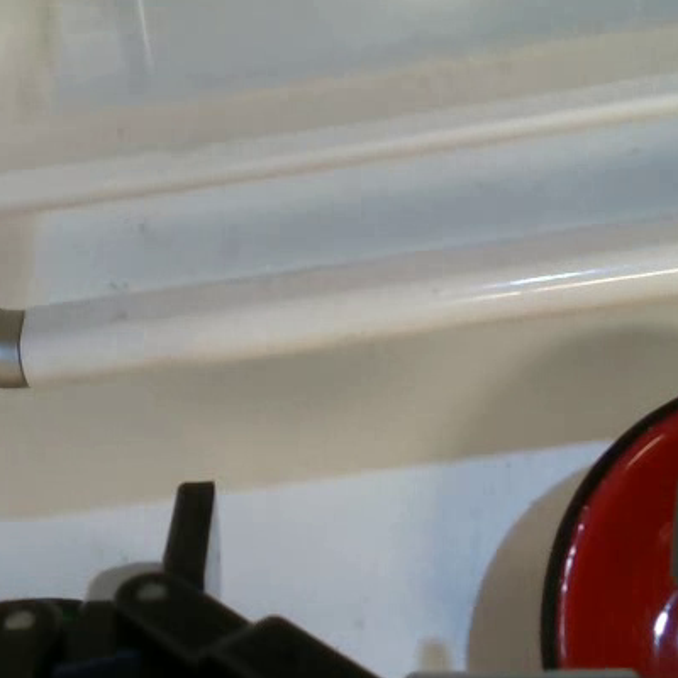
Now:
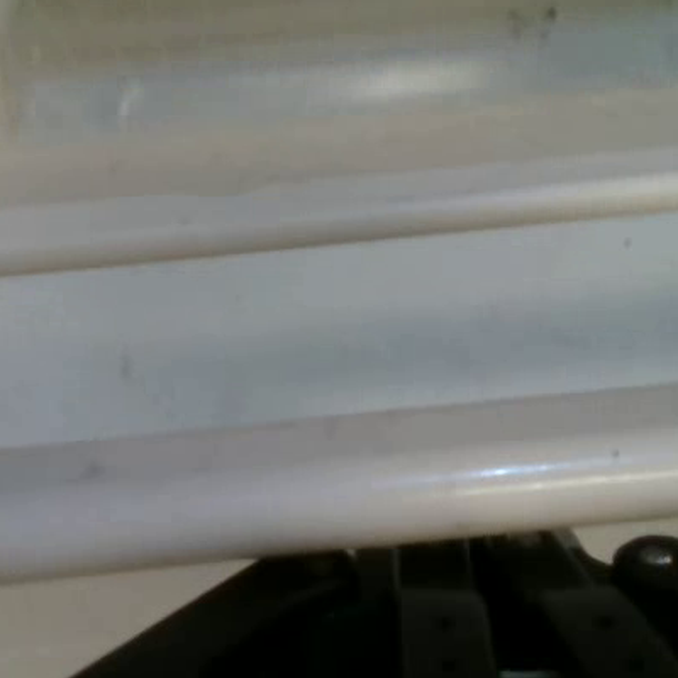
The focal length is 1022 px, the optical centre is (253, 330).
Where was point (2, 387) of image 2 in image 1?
[55, 251]
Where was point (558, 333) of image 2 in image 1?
[485, 188]
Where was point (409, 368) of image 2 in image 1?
[367, 222]
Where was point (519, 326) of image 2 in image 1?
[454, 184]
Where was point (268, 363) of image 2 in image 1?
[258, 223]
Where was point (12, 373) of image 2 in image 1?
[62, 240]
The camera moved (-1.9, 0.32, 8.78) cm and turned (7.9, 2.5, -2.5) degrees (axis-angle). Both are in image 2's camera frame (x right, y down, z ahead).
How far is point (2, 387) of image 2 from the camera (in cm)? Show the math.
In image 1: (55, 251)
Lens distortion: small
With the camera's turn undone = (55, 251) rotated by (-7.9, -2.5, 2.5) degrees = (9, 382)
Shift in x = 9 - 2 = 7 px, too small to triangulate
Estimated depth ≈ 30.2 cm
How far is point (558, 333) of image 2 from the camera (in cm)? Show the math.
In image 1: (485, 188)
Lens distortion: small
With the camera's turn undone = (485, 188) rotated by (-7.9, -2.5, 2.5) degrees = (439, 340)
Shift in x = 439 - 558 = -119 px
Pixels from centre = 439 - 253 = 186 px
Depth = (focal length · move right - pixels from centre · move ahead) / shift = (1022 · (-1.9) - 186 · 8.78) / (-119) = (-1941.8 - 1633.08) / (-119) = -3574.88 / (-119) = 30.0 cm
